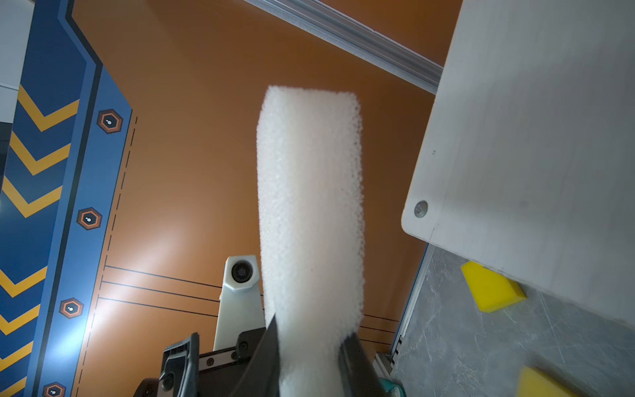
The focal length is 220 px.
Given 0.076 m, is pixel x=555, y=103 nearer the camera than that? no
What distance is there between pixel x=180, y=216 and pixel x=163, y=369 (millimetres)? 403 mm
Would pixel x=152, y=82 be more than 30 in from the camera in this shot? no
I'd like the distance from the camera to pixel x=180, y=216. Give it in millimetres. 505 mm
